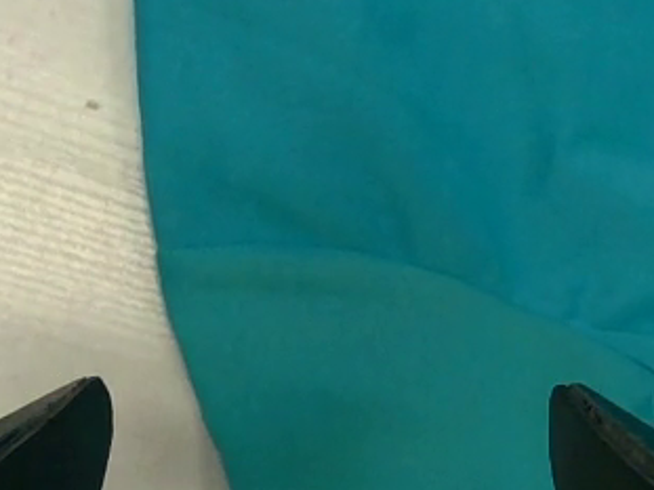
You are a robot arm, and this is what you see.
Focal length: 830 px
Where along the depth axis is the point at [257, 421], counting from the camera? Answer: 23.7cm
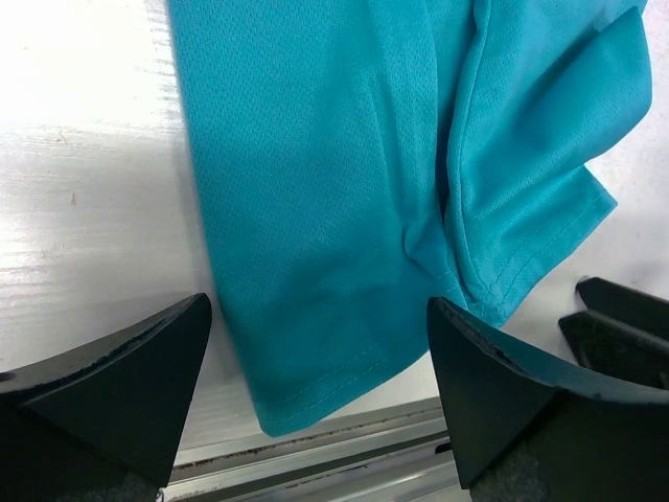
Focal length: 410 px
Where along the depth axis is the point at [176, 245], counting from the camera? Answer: 14.5cm
